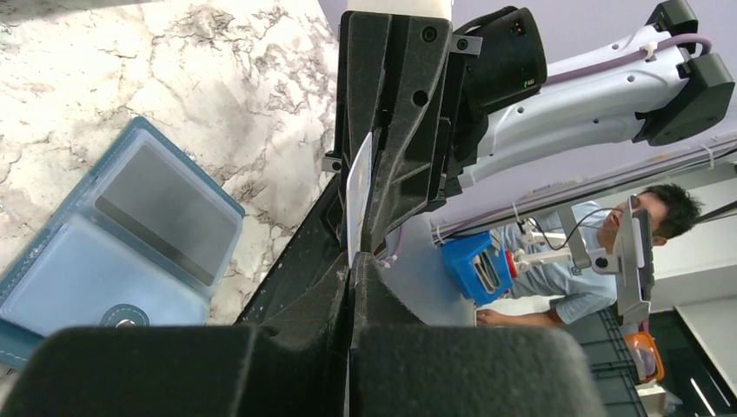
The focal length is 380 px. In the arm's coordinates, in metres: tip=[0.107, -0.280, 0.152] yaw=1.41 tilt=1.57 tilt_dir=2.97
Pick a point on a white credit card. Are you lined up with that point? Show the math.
White credit card: pixel (359, 174)
Spot straight below the gripper: (124, 330)
Error right in the picture ~ -0.014 m (as if seen from straight overhead; perspective puts the point's pixel right of the landing spot)
Error up in the picture ~ 0.030 m
Picture right, in the arm's axes = (cos(yaw), sin(yaw)) = (cos(1.41), sin(1.41)) = (0.160, 0.987)
Picture up, in the arm's axes = (-sin(yaw), cos(yaw)) = (-0.987, 0.160)
Move = error right * picture right + error up * picture up = -0.014 * (0.160, 0.987) + 0.030 * (-0.987, 0.160) = (-0.032, -0.009) m
New position = tip + move = (0.107, -0.280) + (-0.032, -0.009) = (0.075, -0.289) m
Length of the move = sqrt((-0.032)**2 + (-0.009)**2) = 0.033 m
Lined up (within 0.02 m)? 0.033 >= 0.02, so no
